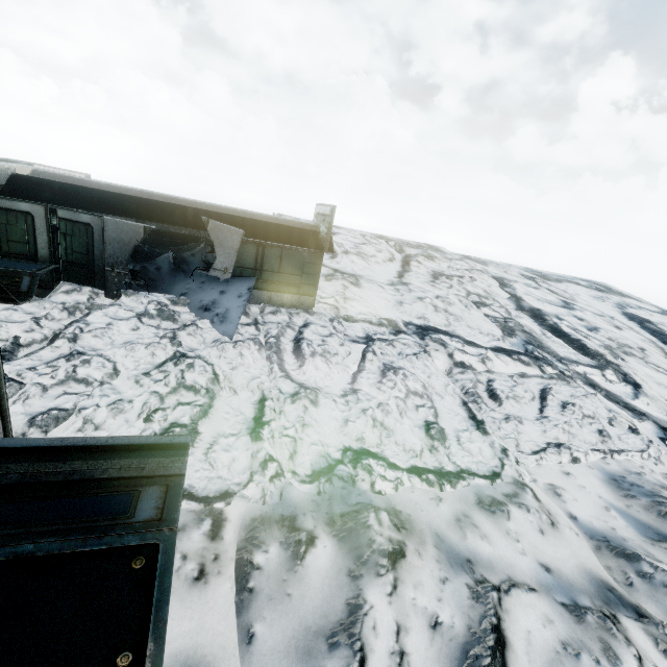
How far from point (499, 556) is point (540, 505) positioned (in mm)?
2205

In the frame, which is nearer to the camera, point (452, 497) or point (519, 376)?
point (452, 497)

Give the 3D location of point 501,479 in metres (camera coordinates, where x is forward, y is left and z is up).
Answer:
(8.23, -4.16, -3.62)

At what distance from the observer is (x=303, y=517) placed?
239 inches

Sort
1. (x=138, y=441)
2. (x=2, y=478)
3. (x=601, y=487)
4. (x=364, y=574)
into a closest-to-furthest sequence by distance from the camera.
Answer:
(x=2, y=478) → (x=138, y=441) → (x=364, y=574) → (x=601, y=487)

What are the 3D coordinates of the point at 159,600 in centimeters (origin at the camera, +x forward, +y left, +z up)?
(191, 99, -153)

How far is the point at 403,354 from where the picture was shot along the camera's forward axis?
12367mm

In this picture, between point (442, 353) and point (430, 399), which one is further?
point (442, 353)

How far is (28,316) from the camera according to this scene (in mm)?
9141

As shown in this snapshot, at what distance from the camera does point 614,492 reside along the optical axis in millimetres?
8820

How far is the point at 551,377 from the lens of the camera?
45.3 feet

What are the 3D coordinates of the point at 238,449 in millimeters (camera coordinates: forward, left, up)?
(7211, 2062, -2513)

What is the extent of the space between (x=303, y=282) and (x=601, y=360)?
15816 millimetres

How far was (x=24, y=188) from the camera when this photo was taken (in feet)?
34.3

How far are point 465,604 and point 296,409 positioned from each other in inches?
200

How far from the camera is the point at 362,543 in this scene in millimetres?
5504

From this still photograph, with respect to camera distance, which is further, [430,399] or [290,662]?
[430,399]

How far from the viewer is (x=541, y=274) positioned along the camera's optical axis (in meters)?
33.7

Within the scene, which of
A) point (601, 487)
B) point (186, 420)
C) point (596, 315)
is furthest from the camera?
point (596, 315)

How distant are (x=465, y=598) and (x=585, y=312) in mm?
26138

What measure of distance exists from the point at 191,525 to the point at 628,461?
12426mm

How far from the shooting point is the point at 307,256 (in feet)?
43.2

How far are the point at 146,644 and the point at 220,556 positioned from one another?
3.99 metres
